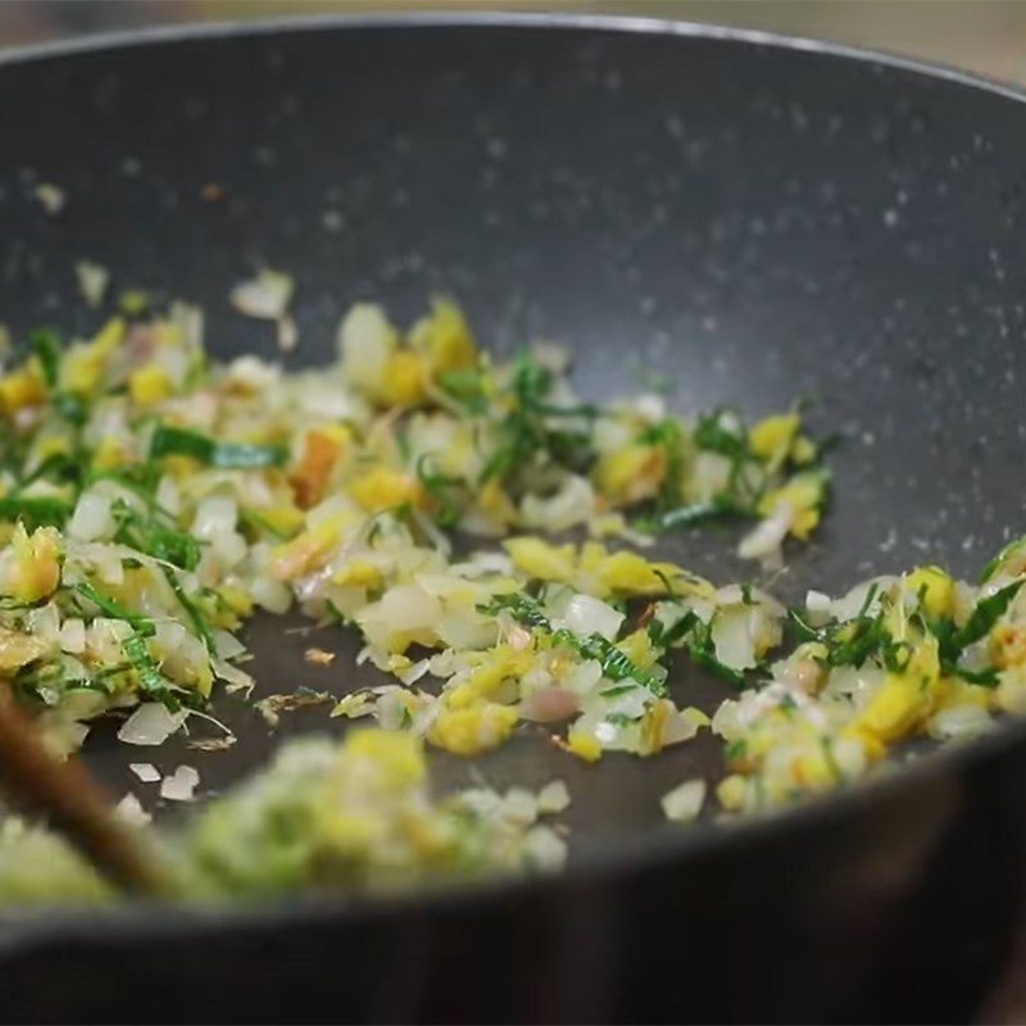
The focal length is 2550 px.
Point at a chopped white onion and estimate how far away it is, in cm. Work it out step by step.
Position in the image: (150, 725)
Edges: (118, 735), (187, 713)
Apparent size = sqrt((187 - 118)^2 + (735 - 713)^2) = 72 px
Physical size ≈ 1.2 cm
Depth = focal length * physical size / apparent size = 2550 * 1.2 / 72 = 42.5 cm
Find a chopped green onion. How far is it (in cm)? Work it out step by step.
Position in the image: (214, 450)
Edges: (151, 441), (285, 461)
Apparent size = sqrt((285 - 151)^2 + (461 - 441)^2) = 135 px
Physical size ≈ 2.6 cm
Depth = focal length * physical size / apparent size = 2550 * 2.6 / 135 = 49.1 cm
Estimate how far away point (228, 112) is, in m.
0.517
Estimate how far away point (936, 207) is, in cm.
46.8
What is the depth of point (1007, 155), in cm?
44.9
